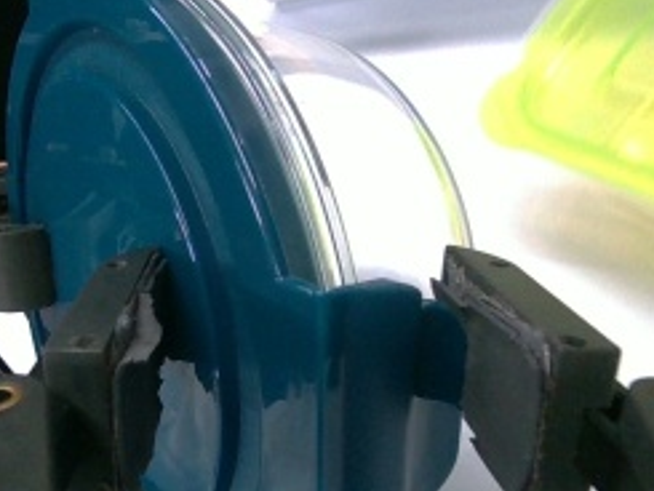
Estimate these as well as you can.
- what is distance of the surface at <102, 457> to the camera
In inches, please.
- Depth: 2.5 inches.
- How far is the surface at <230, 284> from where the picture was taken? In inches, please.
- It's roughly 3.3 inches from the lens.
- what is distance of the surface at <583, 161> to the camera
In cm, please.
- That's 15.7 centimetres.
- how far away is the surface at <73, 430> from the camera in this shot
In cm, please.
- I'd say 6.2 centimetres.
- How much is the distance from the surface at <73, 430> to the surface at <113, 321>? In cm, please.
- Approximately 1.4 centimetres.
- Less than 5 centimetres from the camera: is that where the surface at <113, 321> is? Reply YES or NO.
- NO
